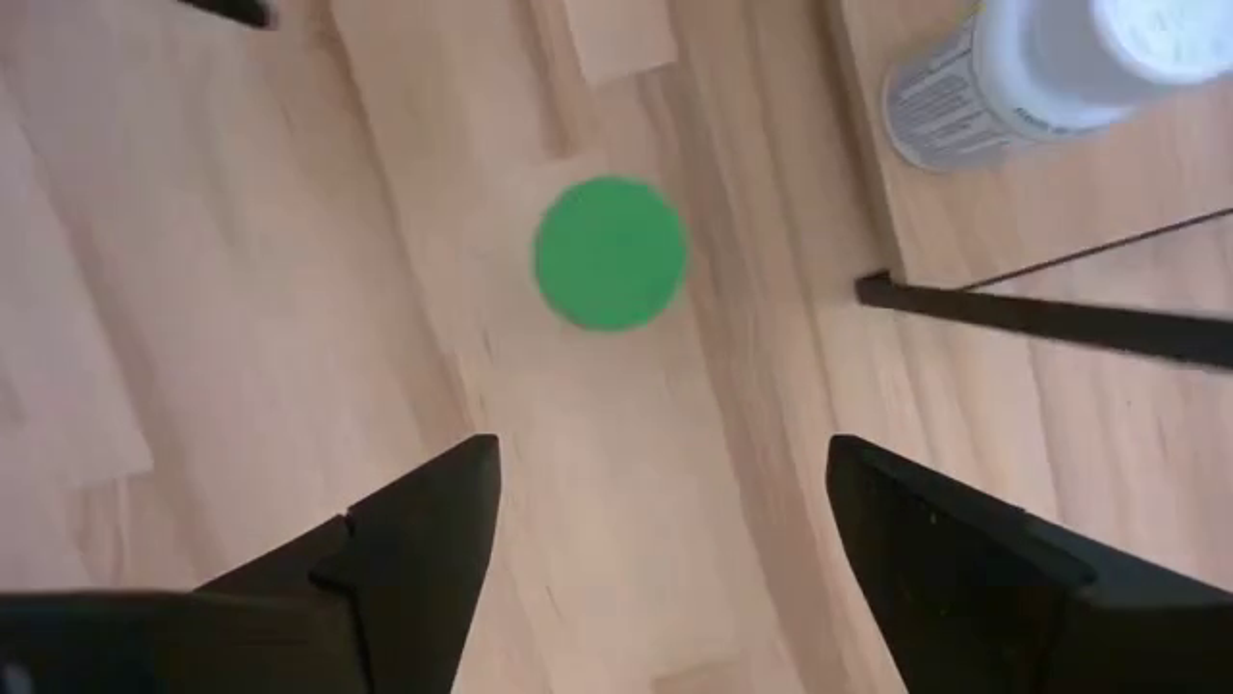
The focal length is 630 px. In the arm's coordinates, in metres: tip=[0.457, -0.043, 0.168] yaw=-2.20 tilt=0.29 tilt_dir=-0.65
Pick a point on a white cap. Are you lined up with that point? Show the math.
White cap: pixel (1166, 37)
Going straight down, the gripper lands at: (634, 366)
Offset right in the picture ≈ 0.108 m
Offset up in the picture ≈ 0.085 m
Picture right, in the arm's axes = (cos(yaw), sin(yaw)) = (cos(-2.20), sin(-2.20)) = (-0.589, -0.808)
Picture up, in the arm's axes = (-sin(yaw), cos(yaw)) = (0.808, -0.589)
Move = offset right × picture right + offset up × picture up = 0.108 × (-0.589, -0.808) + 0.085 × (0.808, -0.589) = (0.005, -0.137) m
Goal = tip + move = (0.457, -0.043) + (0.005, -0.137) = (0.462, -0.180) m
Length of the move = √(0.005² + (-0.137)²) = 0.137 m
Lined up (within 0.02 m)? 0.137 ≥ 0.02, so no
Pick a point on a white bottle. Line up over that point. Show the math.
White bottle: pixel (1050, 66)
Going straight down, the gripper lands at: (634, 366)
Offset right in the picture ≈ 0.096 m
Offset up in the picture ≈ 0.086 m
Picture right, in the arm's axes = (cos(yaw), sin(yaw)) = (cos(-2.20), sin(-2.20)) = (-0.589, -0.808)
Picture up, in the arm's axes = (-sin(yaw), cos(yaw)) = (0.808, -0.589)
Move = offset right × picture right + offset up × picture up = 0.096 × (-0.589, -0.808) + 0.086 × (0.808, -0.589) = (0.013, -0.128) m
Goal = tip + move = (0.457, -0.043) + (0.013, -0.128) = (0.470, -0.171) m
Length of the move = √(0.013² + (-0.128)²) = 0.129 m
Lined up before moving (within 0.02 m)? 0.129 ≥ 0.02, so no
